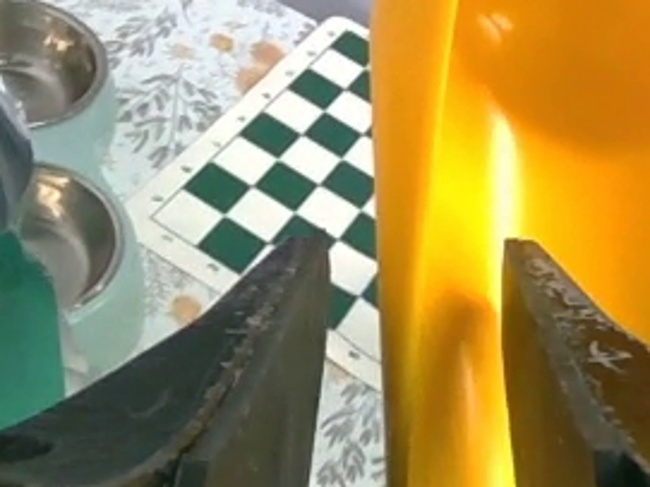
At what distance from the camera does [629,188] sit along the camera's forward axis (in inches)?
6.22

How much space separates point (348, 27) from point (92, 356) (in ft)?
1.403

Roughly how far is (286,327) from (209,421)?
0.078 ft

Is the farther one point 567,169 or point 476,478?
point 567,169

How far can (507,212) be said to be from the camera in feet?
0.513

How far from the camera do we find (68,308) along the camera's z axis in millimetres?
612

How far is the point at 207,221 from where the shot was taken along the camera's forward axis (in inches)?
28.95

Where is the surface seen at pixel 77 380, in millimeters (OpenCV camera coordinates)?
(-138, 76, 614)

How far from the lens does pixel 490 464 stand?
14.1 centimetres

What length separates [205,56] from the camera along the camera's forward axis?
0.847m

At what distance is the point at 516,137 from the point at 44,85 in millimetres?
637

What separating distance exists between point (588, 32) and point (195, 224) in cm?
59.2

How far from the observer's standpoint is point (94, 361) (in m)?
0.639

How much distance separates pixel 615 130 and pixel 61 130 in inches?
22.43

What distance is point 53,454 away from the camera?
0.253 ft

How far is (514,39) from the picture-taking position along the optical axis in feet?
0.503

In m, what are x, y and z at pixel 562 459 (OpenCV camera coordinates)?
(0.017, 0.015, 0.074)

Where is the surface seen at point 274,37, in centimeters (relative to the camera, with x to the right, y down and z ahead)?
(-4.2, -17.9, 88.6)

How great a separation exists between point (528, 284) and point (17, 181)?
0.485 ft
